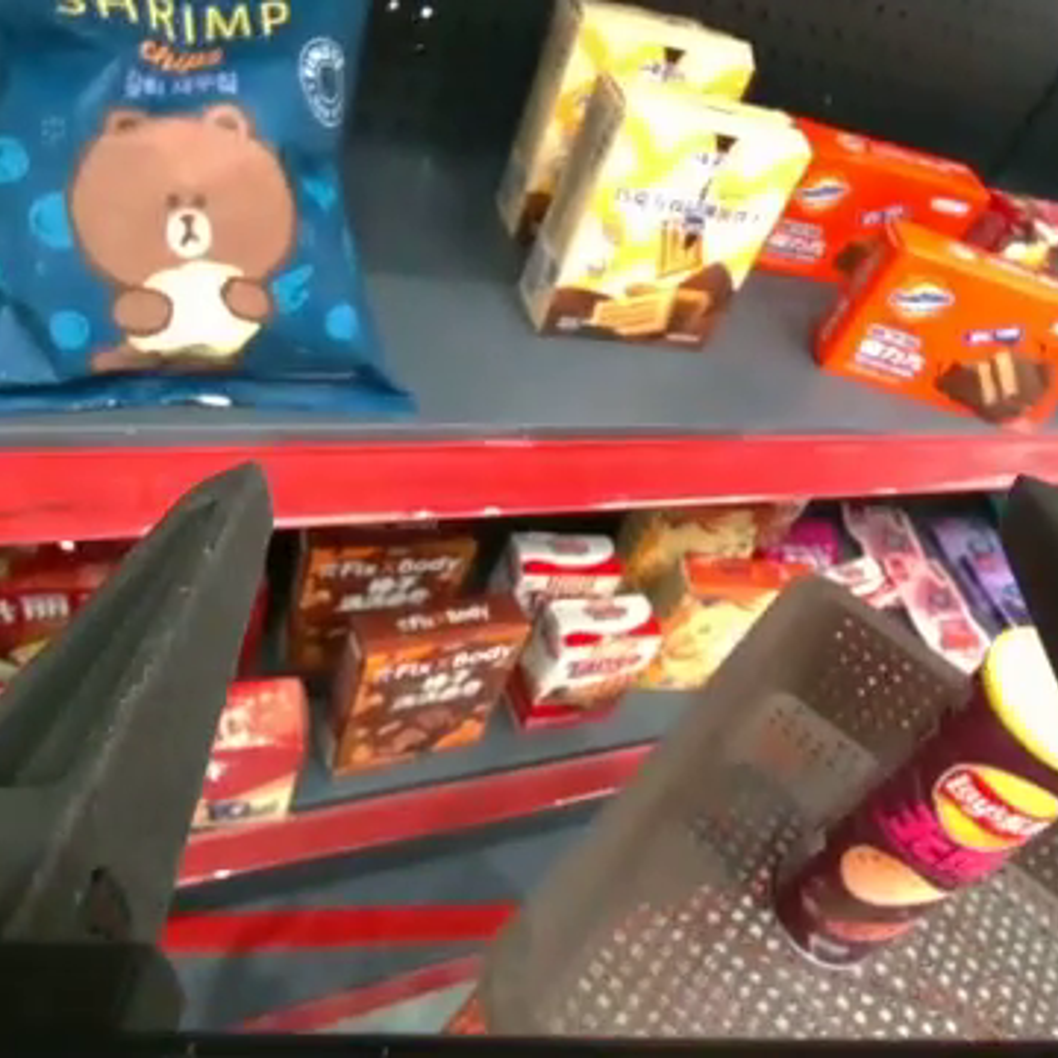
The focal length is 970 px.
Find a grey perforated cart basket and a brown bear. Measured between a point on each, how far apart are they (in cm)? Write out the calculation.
Grey perforated cart basket: pixel (650, 880), depth: about 47.2 cm
Brown bear: pixel (157, 192), depth: about 35.2 cm
Offset in the image plane: about 35.0 cm
Depth offset = 47.2 - 35.2 = 12.0 cm
Distance = sqrt(offset in the image plane^2 + depth offset^2) = sqrt(35.0^2 + 12.0^2) = 37.0 cm
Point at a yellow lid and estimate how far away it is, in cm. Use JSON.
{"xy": [1035, 706], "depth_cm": 35.7}
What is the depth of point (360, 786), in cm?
73.3
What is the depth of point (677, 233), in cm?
49.5
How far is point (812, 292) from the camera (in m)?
0.651
